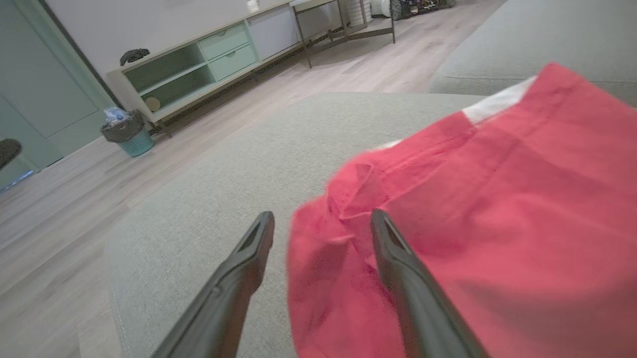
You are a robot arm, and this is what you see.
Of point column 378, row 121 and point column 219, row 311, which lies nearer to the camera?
point column 219, row 311
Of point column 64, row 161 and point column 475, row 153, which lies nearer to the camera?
point column 475, row 153
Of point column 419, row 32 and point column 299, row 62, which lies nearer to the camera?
point column 419, row 32
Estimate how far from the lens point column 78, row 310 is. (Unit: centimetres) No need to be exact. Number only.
79
